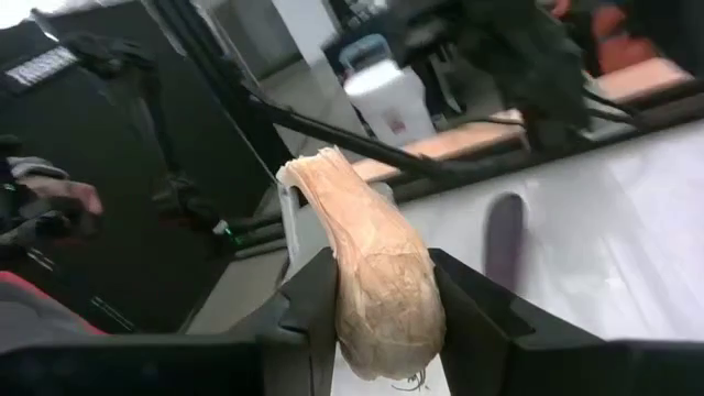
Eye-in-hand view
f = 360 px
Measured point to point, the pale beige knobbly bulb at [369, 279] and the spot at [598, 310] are 28.5 cm apart.
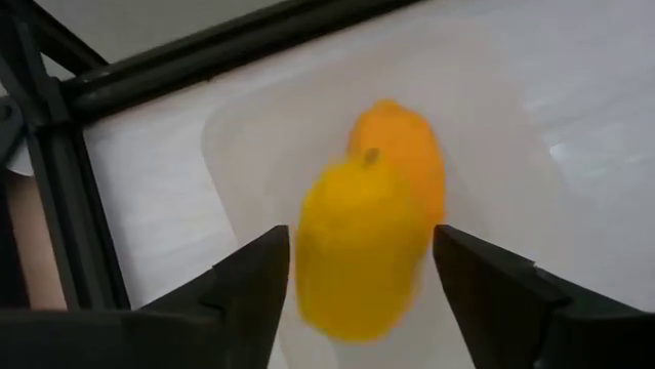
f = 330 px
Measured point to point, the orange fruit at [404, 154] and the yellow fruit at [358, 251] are 5.6 cm apart.
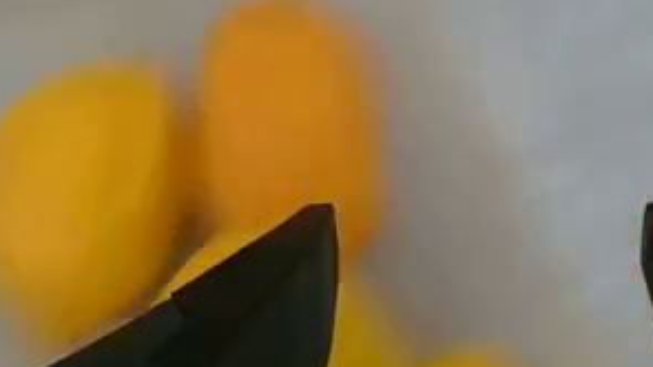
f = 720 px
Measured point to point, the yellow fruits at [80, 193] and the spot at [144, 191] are 1.3 cm apart.
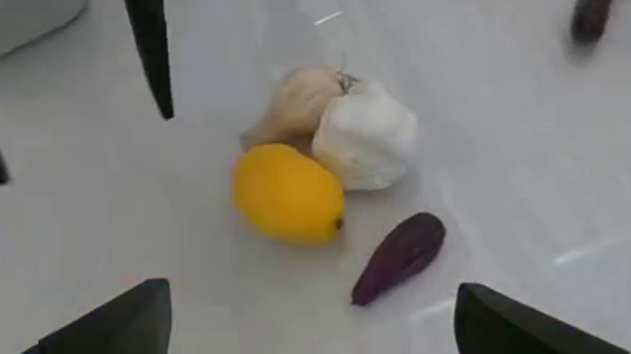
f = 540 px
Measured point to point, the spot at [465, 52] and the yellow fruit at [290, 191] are 14.8 cm apart.
